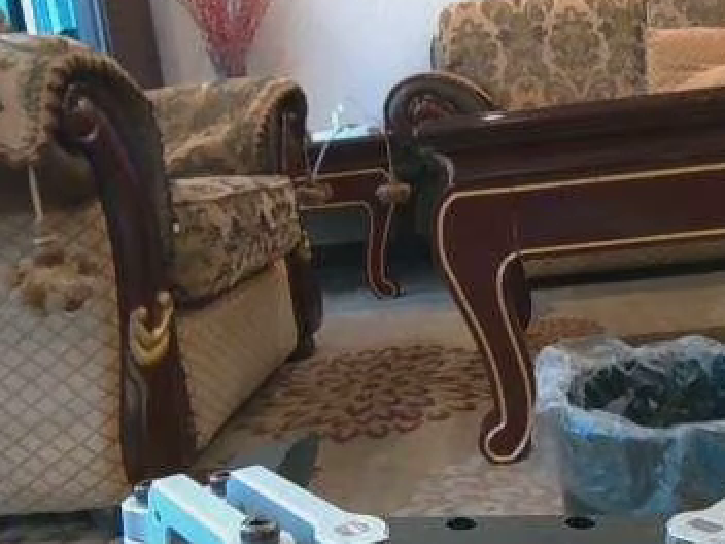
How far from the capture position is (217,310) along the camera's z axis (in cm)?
144.5

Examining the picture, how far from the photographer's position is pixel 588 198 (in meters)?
1.110

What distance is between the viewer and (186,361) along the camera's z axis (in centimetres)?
130.3

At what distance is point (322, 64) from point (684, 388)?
273.2cm

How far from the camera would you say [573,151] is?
109.8cm

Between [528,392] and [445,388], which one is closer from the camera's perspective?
[528,392]

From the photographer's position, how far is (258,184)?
1542mm

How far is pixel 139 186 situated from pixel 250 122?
25.69 inches

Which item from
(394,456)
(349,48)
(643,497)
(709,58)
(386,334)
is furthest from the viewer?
(349,48)

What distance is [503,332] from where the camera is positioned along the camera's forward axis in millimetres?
1171

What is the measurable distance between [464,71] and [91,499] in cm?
212.4

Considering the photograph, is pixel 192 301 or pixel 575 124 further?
pixel 192 301

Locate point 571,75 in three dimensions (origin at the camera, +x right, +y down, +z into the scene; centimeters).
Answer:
(73.8, -69.5, 279.0)

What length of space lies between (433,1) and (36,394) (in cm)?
247.6

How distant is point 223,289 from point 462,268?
20.13 inches

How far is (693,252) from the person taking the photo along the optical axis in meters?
2.206

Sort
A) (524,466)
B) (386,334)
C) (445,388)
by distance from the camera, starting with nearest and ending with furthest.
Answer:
(524,466)
(445,388)
(386,334)

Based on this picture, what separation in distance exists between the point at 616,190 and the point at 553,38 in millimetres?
1880

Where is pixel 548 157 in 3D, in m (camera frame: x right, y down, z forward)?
(0.260, -0.159, 1.106)

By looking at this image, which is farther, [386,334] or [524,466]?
[386,334]

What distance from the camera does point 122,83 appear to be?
3.596 ft

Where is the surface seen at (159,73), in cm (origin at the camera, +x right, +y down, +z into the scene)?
(-80.8, -80.2, 337.1)

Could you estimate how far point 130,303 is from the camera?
1.144m
